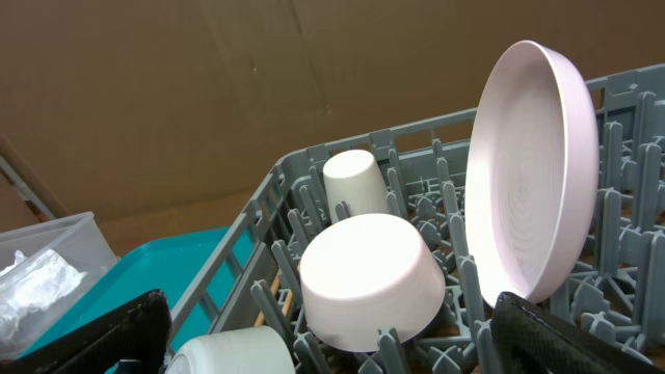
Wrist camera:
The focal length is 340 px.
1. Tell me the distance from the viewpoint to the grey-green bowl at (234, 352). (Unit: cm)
around 19.1 cm
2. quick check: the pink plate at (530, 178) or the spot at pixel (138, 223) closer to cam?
the pink plate at (530, 178)
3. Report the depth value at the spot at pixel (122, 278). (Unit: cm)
around 53.6 cm
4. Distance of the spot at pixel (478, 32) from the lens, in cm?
around 49.4 cm
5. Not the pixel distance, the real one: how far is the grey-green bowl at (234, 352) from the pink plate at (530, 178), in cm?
around 23.7 cm
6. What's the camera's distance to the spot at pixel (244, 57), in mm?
around 574 mm
